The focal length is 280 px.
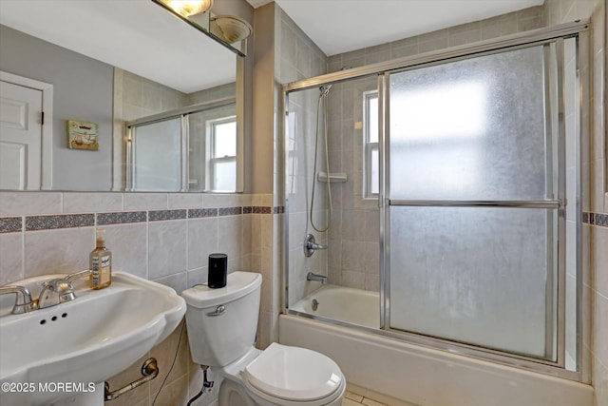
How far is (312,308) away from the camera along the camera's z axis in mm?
2092

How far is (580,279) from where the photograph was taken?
1.22 metres

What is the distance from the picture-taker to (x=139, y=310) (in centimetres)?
99

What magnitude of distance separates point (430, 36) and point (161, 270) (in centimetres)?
243

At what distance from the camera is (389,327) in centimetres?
163

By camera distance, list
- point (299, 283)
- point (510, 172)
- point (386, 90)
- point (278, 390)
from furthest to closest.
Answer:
point (299, 283), point (386, 90), point (510, 172), point (278, 390)

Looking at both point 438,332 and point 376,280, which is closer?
point 438,332

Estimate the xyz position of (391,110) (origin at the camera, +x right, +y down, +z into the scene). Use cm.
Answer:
(51, -53, 165)

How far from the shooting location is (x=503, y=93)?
1.42 meters

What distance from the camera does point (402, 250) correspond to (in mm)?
1648

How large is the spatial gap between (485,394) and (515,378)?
15 cm

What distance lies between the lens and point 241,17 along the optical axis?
178 centimetres

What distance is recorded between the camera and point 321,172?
2.37 m

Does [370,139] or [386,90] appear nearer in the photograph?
[386,90]

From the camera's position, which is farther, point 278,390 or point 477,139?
point 477,139

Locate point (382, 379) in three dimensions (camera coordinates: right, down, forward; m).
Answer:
(0.43, 0.97, 1.56)

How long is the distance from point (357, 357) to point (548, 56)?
1.80m

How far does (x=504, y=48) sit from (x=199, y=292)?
1.83 m

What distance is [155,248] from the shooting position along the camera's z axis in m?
1.28

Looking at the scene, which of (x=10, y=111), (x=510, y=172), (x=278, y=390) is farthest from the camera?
(x=510, y=172)

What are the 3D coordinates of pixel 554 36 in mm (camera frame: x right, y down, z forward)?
(1114, -740, 1263)

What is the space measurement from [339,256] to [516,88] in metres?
1.64

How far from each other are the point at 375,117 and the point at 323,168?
0.58 meters
